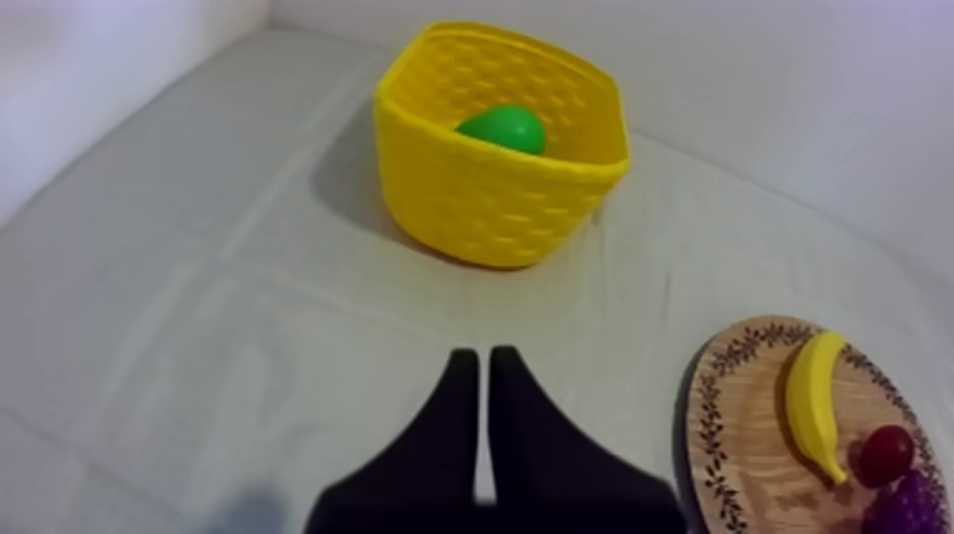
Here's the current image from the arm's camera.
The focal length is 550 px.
(1) Toward the wooden board near [763, 493] in the image: is the round green pear moved up or down?
Solution: Down
(2) If the fingers spread to 40 centimetres, is the yellow basket near [491, 202] narrow enough for them?
Solution: Yes
(3) To end up at the wooden board near [763, 493], should the round green pear be nudged left or right?
Solution: Right
(4) The yellow basket near [491, 202]: which way does the wooden board near [763, 493] have to move to get there, right or left?
Solution: Left
(5) To bring the banana to the yellow basket near [491, 202], should the robot move it toward the left or the right side of the image?
Solution: Left
(6) Vertical direction only, in the image: which way is the wooden board near [763, 493] from the banana, up or down?
Solution: Down
